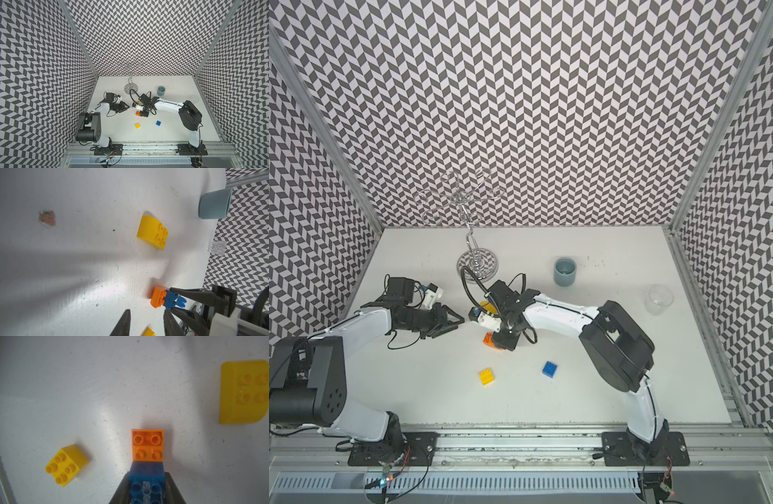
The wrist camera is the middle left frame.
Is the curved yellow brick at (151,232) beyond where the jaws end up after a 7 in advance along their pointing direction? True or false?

false

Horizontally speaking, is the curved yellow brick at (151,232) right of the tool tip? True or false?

true

